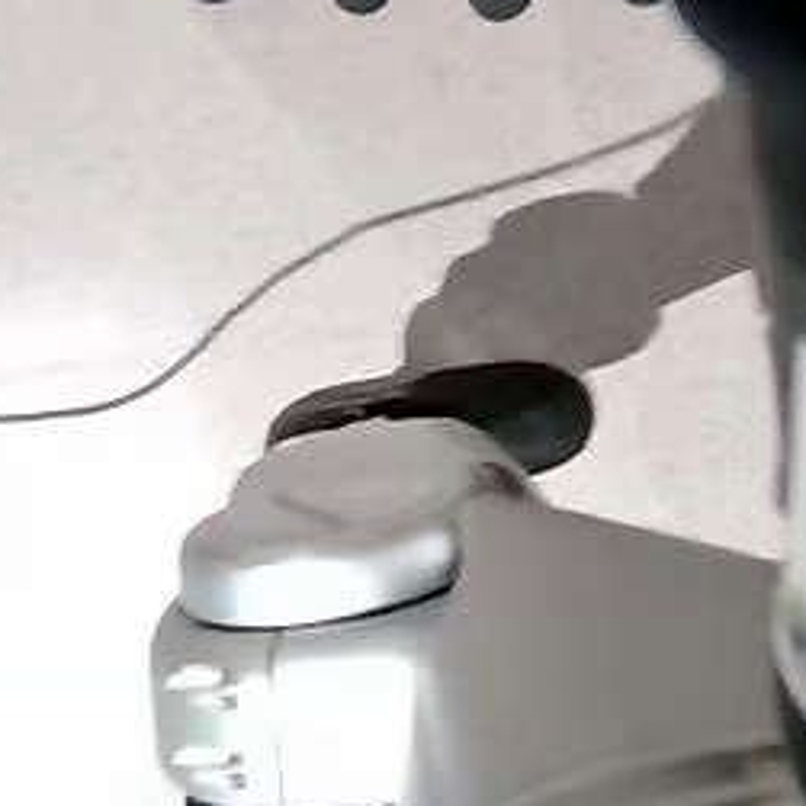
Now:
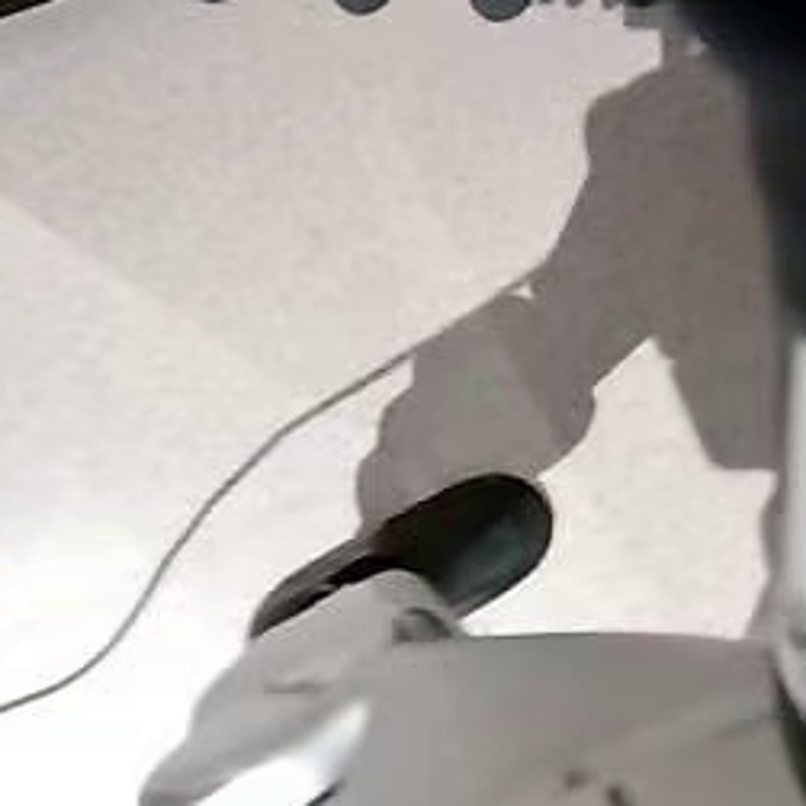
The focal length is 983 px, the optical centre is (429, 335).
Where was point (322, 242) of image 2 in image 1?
[442, 81]
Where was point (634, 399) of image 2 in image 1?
[707, 328]
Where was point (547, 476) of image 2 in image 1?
[594, 378]
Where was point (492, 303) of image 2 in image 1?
[592, 194]
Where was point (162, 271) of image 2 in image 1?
[276, 64]
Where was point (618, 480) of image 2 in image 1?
[667, 402]
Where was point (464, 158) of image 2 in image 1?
[609, 36]
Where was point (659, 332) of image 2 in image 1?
[750, 269]
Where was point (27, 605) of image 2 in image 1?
[66, 349]
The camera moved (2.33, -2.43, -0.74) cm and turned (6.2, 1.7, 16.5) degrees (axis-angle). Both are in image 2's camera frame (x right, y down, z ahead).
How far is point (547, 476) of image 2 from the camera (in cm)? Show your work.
Same point in image 1: (594, 378)
Lens distortion: small
With the camera's turn undone = (594, 378) rotated by (-6.2, -1.7, -16.5) degrees = (586, 439)
Parallax in x = 586 − 547 = 39 px
Pixels from centre = 586 − 429 = 157 px
Depth = (focal length × move right − pixels from centre × move ahead) / parallax = (983 × 2.33 − 157 × (-0.74)) / 39 = (2290.39 − (-116.18)) / 39 = 2406.57 / 39 = 61.7 cm
